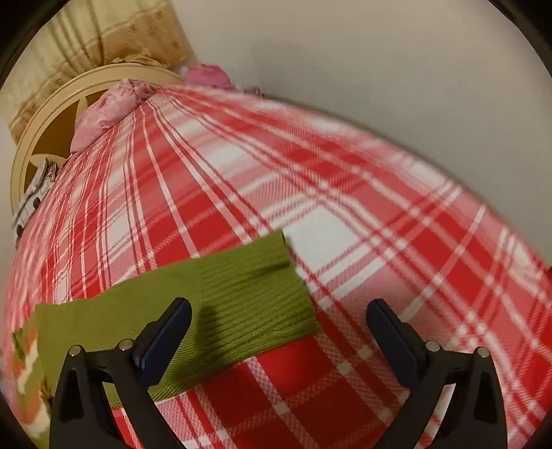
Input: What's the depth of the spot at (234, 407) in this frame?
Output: 9.8 cm
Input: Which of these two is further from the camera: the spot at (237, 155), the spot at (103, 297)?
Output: the spot at (237, 155)
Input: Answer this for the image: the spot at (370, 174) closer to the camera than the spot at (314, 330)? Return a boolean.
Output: false
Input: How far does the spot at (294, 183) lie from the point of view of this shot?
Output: 19.9 cm
